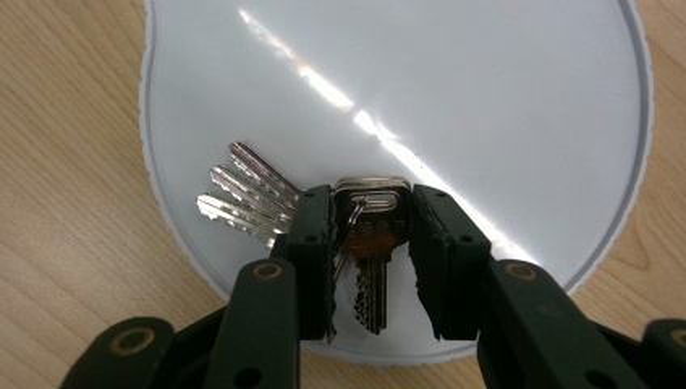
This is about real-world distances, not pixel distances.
point-to-point distance the spot at <685, 133>–the spot at <190, 78> - 7.0 inches
distance camera to the spot at <329, 140> - 4.6 inches
depth of the spot at <138, 75> - 4.9 inches
